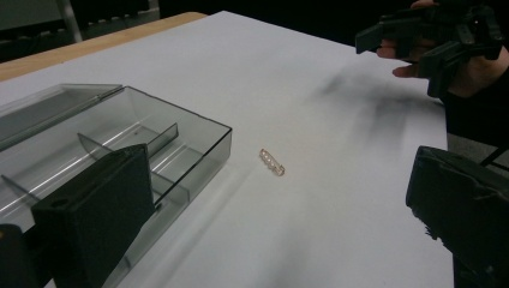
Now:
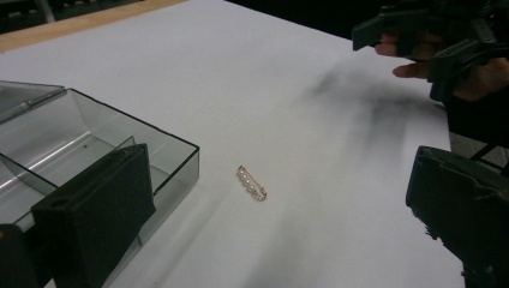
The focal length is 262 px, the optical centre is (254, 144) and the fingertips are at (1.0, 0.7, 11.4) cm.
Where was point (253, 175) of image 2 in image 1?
[273, 155]
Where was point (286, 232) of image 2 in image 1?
[300, 203]
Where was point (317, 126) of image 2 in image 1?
[326, 120]
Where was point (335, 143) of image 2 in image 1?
[342, 133]
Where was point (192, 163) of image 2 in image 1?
[224, 143]
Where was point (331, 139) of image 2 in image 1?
[339, 130]
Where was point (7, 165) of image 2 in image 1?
[84, 143]
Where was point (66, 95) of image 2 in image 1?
[123, 92]
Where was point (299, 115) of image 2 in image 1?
[310, 111]
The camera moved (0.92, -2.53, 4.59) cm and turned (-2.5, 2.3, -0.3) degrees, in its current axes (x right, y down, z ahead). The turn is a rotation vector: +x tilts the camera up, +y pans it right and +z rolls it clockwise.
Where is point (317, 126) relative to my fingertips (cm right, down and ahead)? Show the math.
Match in image 1: (326, 120)
Lens distortion: small
With the camera's turn undone = (326, 120) rotated by (2.5, -2.3, 0.3) degrees = (315, 109)
Parallax in y = 109 - 126 = -17 px
Pixels from centre = 109 - 144 = -35 px
Depth = (focal length × move down - pixels from centre × move ahead) / parallax = (262 × (-2.53) - (-35) × 4.59) / (-17) = (-662.86 - (-160.65)) / (-17) = -502.21 / (-17) = 29.5 cm
Right of the camera = (x - centre x) × depth / focal length = (317 - 254) × 29.5 / 262 = 7.1 cm
Down from the camera = (y - centre y) × depth / focal length = (126 - 144) × 29.5 / 262 = -2.0 cm
Offset = (right, down, depth) - fingertips = (7.1, -2.0, 29.5) - (1.0, 0.7, 11.4) = (6.1, -2.7, 18.1) cm
If I closed now, would that point be between the fingertips? no
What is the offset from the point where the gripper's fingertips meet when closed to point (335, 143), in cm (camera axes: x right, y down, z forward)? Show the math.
Match in image 1: (342, 133)
Lens distortion: small
With the camera's turn undone = (342, 133) rotated by (2.5, -2.3, 0.3) degrees = (331, 122)
Parallax in y = 122 - 143 = -21 px
Pixels from centre = 122 - 144 = -22 px
Depth = (focal length × move down - pixels from centre × move ahead) / parallax = (262 × (-2.53) - (-22) × 4.59) / (-21) = (-662.86 - (-100.98)) / (-21) = -561.88 / (-21) = 26.8 cm
Right of the camera = (x - centre x) × depth / focal length = (335 - 254) × 26.8 / 262 = 8.3 cm
Down from the camera = (y - centre y) × depth / focal length = (143 - 144) × 26.8 / 262 = -0.1 cm
Offset = (right, down, depth) - fingertips = (8.3, -0.1, 26.8) - (1.0, 0.7, 11.4) = (7.3, -0.8, 15.4) cm
If I closed now, would that point be between the fingertips? no
